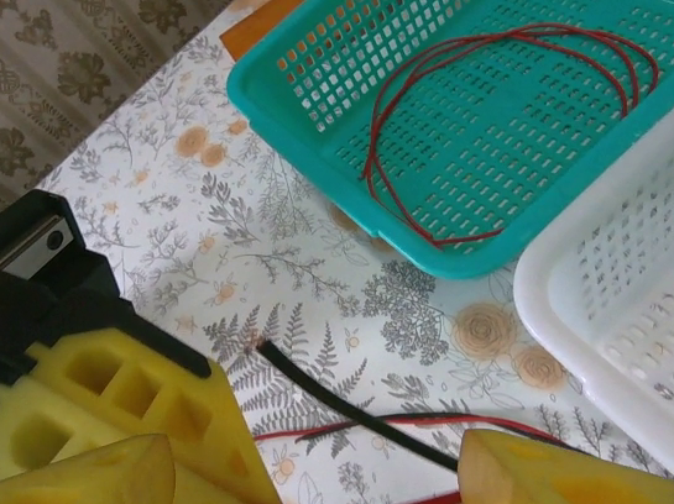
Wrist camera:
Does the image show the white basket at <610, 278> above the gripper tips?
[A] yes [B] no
[A]
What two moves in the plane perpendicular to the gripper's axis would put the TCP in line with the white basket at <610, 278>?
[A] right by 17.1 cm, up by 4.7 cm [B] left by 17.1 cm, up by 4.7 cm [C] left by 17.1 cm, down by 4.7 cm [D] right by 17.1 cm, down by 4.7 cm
[D]
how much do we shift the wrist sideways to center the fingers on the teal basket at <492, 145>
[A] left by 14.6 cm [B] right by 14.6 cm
[B]
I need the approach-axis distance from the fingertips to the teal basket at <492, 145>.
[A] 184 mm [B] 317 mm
[B]
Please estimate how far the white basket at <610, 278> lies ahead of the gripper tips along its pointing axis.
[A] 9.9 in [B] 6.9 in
[B]
